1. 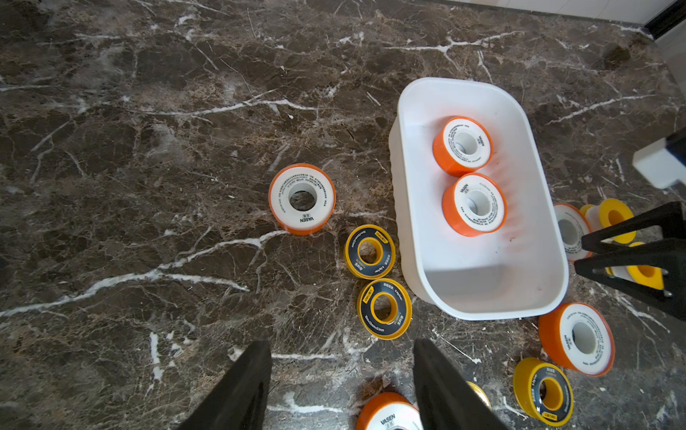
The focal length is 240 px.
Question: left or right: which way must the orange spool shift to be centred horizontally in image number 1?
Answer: left

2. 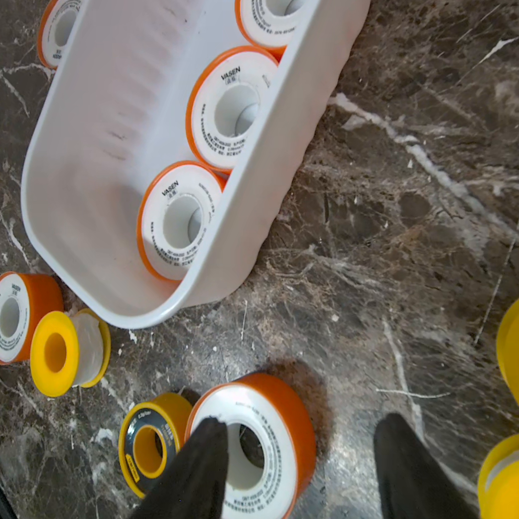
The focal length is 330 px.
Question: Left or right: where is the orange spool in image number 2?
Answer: left

